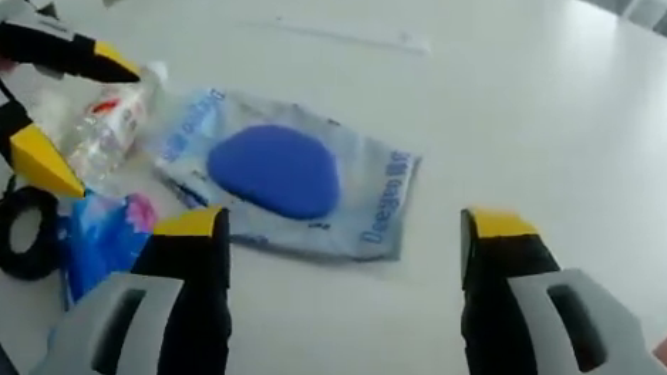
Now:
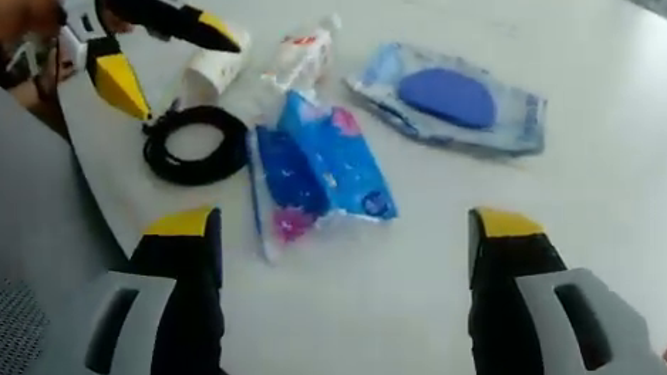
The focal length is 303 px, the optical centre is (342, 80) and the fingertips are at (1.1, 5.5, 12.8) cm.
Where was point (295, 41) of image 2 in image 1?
[94, 109]
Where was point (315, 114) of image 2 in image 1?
[106, 208]
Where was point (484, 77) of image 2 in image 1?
[331, 130]
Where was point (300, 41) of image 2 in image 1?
[100, 109]
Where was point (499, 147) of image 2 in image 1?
[334, 252]
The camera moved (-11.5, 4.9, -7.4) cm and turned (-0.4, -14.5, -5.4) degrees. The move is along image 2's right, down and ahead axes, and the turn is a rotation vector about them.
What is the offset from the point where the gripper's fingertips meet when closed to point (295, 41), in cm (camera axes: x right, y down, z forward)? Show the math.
Match in image 1: (94, 109)
Lens distortion: too large to triangulate
Depth by eye: about 33.2 cm
Right of the camera = (x - centre x) * depth / focal length = (295 - 342) * 33.2 / 303 = -5.1 cm
Down from the camera = (y - centre y) * depth / focal length = (41 - 80) * 33.2 / 303 = -4.3 cm
From the fingertips = (right, down, depth) - fingertips = (-5.1, -4.3, 33.2) - (1.1, 5.5, 12.8) = (-6.2, -9.8, 20.4) cm
Between the fingers? no
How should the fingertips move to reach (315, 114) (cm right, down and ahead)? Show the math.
Match in image 1: (106, 208)
Lens distortion: too large to triangulate
Depth by eye: about 27.0 cm
Right of the camera = (x - centre x) * depth / focal length = (315 - 342) * 27.0 / 303 = -2.4 cm
Down from the camera = (y - centre y) * depth / focal length = (114 - 80) * 27.0 / 303 = 3.0 cm
From the fingertips = (right, down, depth) - fingertips = (-2.4, 3.0, 27.0) - (1.1, 5.5, 12.8) = (-3.5, -2.5, 14.2) cm
Between the fingers? no
